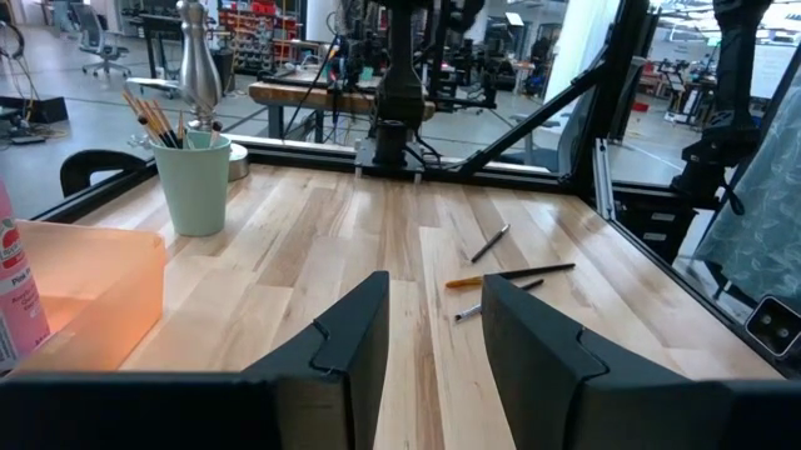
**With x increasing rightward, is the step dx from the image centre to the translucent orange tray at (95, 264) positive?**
No.

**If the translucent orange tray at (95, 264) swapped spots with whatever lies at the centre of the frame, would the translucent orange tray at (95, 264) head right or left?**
Right.

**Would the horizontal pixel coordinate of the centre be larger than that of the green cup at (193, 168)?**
Yes.

